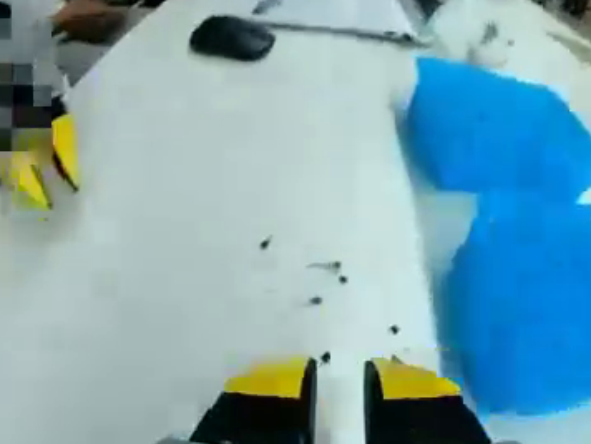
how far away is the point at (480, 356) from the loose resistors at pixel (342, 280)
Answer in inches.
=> That's roughly 3.4 in.
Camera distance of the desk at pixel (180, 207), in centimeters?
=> Its depth is about 22.0 cm.
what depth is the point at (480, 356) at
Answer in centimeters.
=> I'd say 15.1 cm.
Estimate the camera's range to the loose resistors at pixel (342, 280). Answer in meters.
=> Approximately 0.196 m.
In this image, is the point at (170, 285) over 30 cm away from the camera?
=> No
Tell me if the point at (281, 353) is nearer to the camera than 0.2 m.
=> Yes
